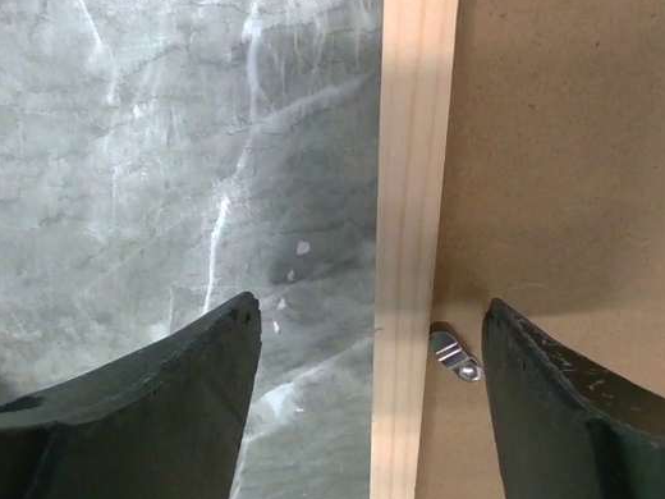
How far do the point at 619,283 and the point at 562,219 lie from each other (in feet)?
0.093

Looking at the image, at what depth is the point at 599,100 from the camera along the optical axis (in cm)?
12.6

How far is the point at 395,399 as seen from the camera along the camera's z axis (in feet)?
0.559

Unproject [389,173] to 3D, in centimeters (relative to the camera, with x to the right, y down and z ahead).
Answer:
(1.4, -1.9, 13.5)

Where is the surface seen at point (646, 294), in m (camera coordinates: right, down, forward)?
(0.091, 0.013, 0.151)

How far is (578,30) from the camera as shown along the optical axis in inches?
4.67

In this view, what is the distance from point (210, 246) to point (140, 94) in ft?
0.144

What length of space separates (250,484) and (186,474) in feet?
0.396

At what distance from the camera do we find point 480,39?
0.122 metres

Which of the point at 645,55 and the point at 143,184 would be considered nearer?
the point at 645,55

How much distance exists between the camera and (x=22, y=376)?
19.1 centimetres

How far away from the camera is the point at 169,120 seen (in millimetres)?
141

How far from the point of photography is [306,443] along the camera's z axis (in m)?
0.197

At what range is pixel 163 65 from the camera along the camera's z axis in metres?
0.134

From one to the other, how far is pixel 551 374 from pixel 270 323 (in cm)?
9.9

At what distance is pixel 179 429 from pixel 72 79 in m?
0.090

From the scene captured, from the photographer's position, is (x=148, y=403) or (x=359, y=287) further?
(x=359, y=287)

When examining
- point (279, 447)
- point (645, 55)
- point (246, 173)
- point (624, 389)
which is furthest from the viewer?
point (279, 447)

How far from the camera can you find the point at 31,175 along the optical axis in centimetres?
15.3

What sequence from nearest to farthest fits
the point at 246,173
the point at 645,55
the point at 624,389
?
the point at 624,389
the point at 645,55
the point at 246,173

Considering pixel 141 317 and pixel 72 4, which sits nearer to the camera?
pixel 72 4

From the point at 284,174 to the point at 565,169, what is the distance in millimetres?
72

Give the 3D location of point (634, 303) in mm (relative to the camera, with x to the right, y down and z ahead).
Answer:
(88, 16, 153)
